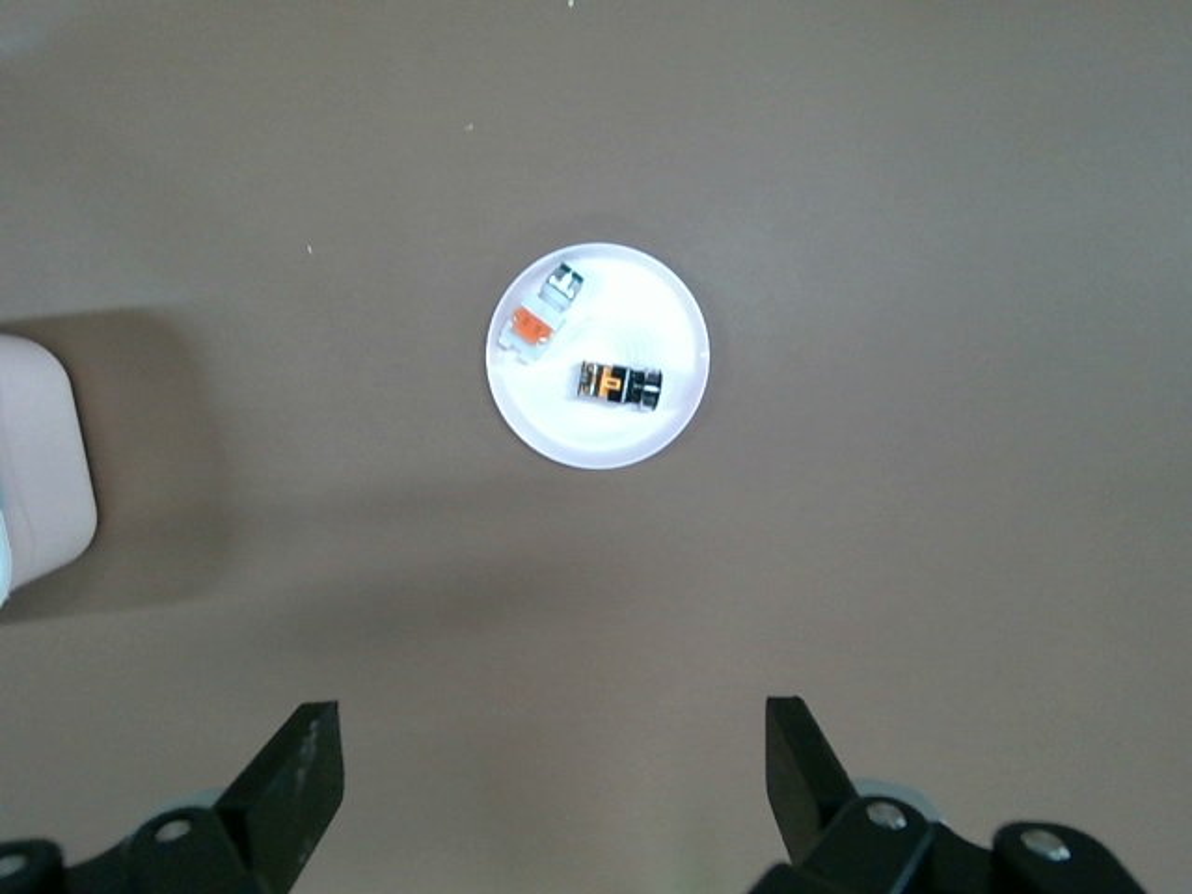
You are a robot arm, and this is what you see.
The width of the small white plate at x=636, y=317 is 18.5 cm.
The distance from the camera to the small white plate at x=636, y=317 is 60.5 cm.
